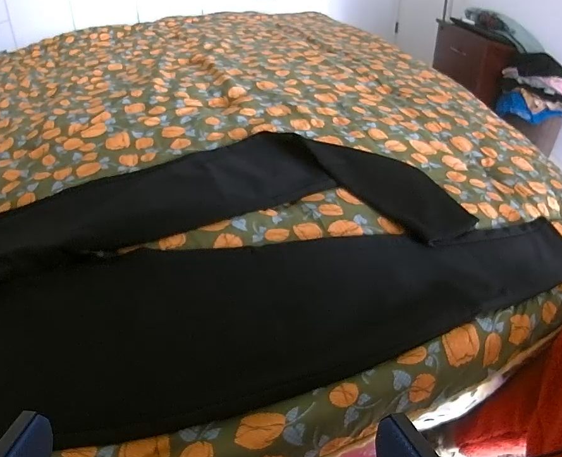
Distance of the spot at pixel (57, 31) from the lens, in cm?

About 189.2 cm

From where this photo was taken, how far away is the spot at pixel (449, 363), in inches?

About 13.0 in

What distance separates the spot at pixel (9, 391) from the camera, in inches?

About 10.9 in

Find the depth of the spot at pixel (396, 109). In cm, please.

About 82.5 cm

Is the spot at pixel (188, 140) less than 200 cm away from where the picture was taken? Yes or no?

Yes

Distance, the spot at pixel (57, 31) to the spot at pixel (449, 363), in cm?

About 253.4 cm

